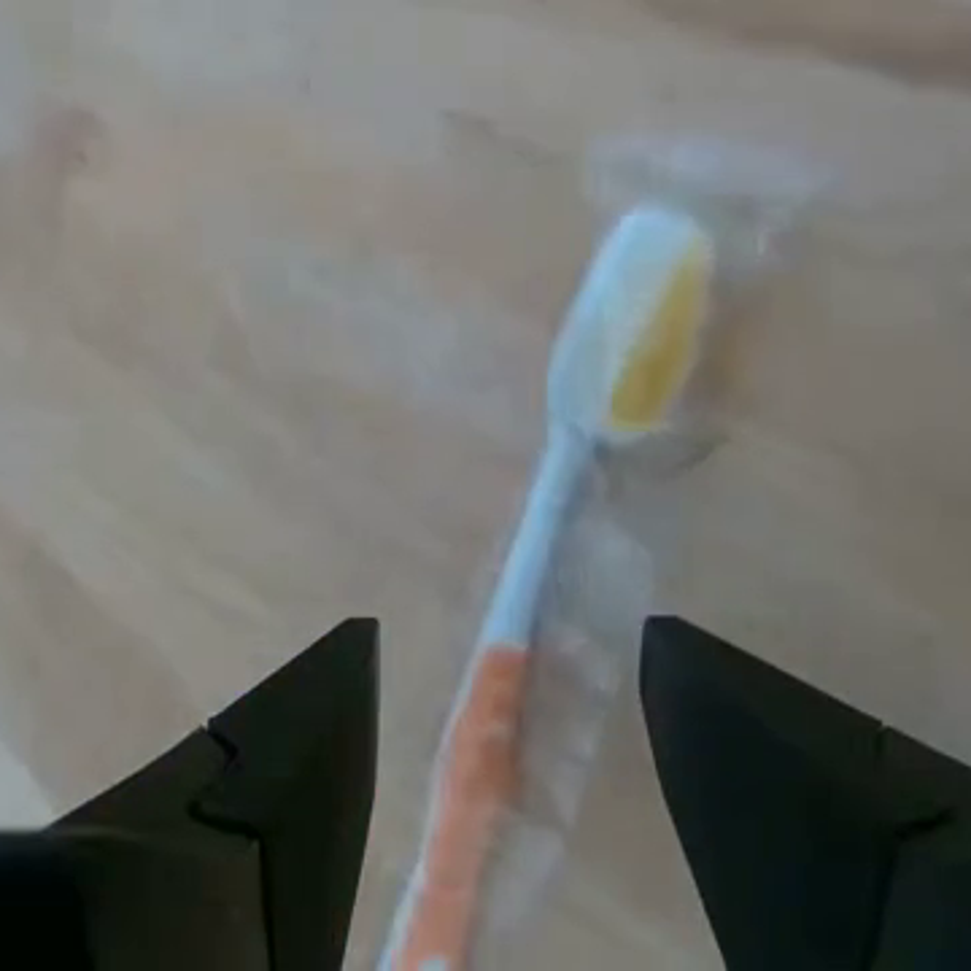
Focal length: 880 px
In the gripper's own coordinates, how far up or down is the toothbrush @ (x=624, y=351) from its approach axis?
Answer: 32 millimeters up.
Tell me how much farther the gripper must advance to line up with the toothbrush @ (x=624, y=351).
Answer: 29 millimeters.
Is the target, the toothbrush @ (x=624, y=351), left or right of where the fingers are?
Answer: Right.
